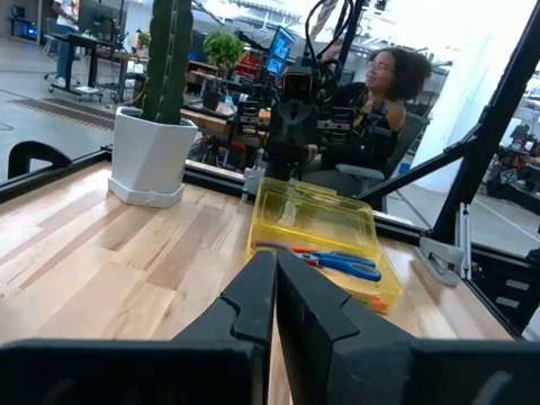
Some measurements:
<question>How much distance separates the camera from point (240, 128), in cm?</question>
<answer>It's about 180.4 centimetres away.</answer>
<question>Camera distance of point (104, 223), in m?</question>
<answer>Roughly 0.509 metres from the viewpoint.</answer>
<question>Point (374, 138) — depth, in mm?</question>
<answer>Around 610 millimetres.</answer>
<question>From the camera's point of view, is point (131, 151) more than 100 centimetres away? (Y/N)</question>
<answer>N.</answer>
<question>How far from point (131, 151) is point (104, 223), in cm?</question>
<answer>approx 13.0 centimetres</answer>
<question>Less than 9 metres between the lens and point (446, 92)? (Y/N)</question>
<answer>Y.</answer>
